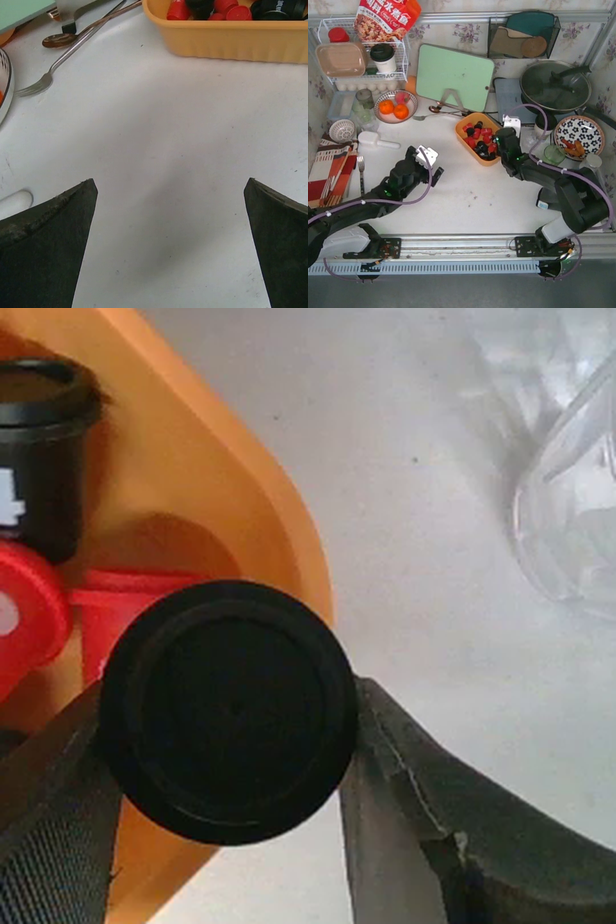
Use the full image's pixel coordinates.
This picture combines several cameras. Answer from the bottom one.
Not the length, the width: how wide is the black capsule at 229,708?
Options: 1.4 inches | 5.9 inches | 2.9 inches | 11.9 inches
1.4 inches
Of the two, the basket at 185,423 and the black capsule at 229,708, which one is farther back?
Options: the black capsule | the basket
the basket
